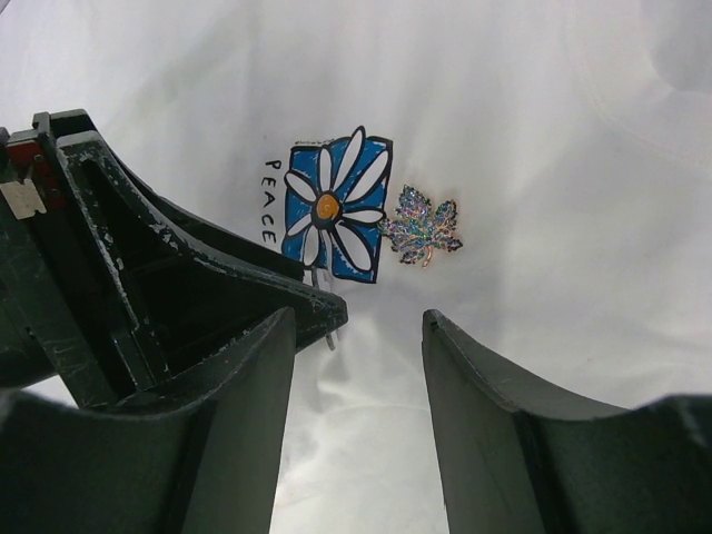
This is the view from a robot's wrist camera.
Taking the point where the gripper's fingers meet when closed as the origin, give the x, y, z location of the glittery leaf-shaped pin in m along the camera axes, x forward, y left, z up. 0.068, -0.031, 0.036
